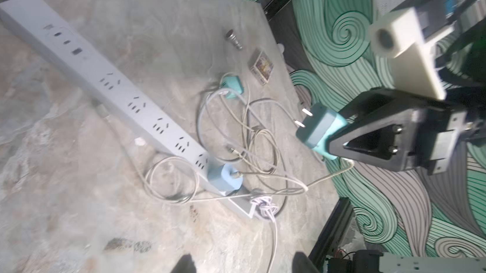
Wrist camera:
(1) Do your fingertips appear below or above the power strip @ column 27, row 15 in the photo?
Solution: The fingertips appear below the power strip @ column 27, row 15 in the photo.
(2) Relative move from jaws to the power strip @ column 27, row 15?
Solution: The move is 26.0cm left, 11.6cm up and 21.8cm forward.
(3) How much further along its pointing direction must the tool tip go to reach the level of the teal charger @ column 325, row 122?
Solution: 12.7cm or so.
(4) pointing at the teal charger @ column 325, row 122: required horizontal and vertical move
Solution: Adjust 8.4cm right and 2.0cm up.
